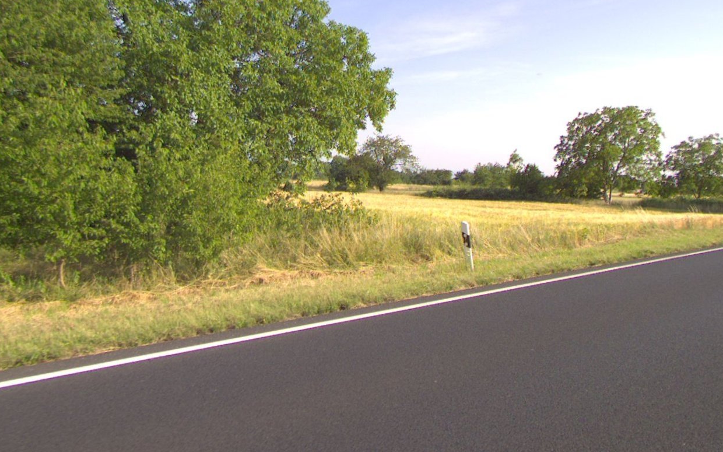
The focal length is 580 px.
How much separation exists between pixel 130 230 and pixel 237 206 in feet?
9.92

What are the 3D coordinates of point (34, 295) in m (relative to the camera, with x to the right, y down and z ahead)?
(-5.39, 1.12, 9.08)

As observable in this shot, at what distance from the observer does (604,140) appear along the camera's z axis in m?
63.5

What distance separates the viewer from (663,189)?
220 feet

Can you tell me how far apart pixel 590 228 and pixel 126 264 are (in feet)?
53.3

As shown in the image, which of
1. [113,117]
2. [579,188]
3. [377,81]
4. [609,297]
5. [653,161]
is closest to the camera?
[609,297]

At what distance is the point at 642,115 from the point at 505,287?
6326 cm

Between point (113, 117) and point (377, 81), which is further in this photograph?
point (377, 81)

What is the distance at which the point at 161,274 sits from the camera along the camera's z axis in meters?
10.8

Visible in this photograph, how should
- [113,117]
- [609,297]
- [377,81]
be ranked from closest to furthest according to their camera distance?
[609,297]
[113,117]
[377,81]

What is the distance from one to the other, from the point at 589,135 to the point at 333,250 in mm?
55430

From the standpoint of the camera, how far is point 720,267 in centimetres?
1248

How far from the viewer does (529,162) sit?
72.2 meters

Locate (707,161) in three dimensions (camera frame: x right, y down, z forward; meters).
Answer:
(37.21, -6.93, 67.32)

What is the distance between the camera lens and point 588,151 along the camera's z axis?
63.4 meters

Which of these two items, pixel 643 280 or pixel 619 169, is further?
pixel 619 169

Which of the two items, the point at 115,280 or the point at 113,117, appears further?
the point at 113,117

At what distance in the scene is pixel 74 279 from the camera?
10.3m

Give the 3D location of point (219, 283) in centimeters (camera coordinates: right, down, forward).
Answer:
(-283, 110, 1132)

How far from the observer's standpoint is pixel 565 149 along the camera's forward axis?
2565 inches

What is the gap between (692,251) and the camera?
1604 cm

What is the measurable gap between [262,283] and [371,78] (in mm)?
15478

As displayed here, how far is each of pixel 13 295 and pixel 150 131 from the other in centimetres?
1022
